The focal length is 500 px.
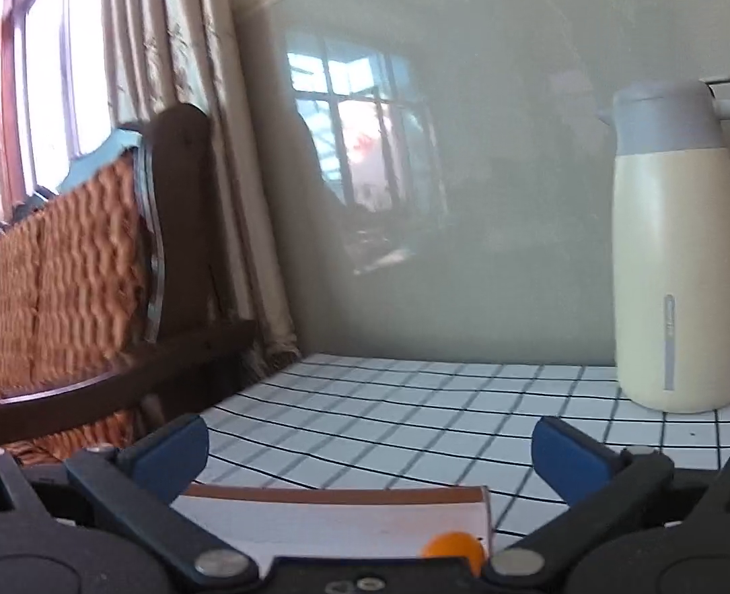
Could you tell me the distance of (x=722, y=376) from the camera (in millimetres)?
332

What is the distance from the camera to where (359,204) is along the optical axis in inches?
26.12

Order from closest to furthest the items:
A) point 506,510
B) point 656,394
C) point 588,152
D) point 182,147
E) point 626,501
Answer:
point 626,501 < point 506,510 < point 656,394 < point 588,152 < point 182,147

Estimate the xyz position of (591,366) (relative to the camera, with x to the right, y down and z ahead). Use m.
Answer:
(0.239, 0.073, 0.491)

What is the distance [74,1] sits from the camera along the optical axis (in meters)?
1.208

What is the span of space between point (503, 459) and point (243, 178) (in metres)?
0.539

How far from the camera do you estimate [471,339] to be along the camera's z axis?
611 mm

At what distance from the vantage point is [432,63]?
55.5 centimetres

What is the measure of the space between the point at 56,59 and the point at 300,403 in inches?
59.36

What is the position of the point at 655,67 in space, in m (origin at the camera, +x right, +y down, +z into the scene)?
(0.295, -0.236, 0.412)

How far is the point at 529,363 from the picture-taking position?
573 mm

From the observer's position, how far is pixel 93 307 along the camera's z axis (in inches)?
28.12

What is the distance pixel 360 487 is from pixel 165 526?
320 millimetres

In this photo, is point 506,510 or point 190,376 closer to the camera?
point 506,510

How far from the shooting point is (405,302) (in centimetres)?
65.6

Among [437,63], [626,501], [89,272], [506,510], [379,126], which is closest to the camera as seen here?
[626,501]

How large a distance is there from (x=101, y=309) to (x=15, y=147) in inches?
58.52

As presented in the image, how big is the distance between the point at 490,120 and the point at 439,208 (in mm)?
124

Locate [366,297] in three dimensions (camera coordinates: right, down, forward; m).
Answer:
(0.002, 0.000, 0.690)

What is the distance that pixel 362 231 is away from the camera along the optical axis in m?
0.670

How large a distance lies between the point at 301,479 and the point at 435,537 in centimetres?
16.5

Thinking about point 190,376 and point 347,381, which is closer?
point 347,381

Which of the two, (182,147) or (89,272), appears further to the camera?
(89,272)
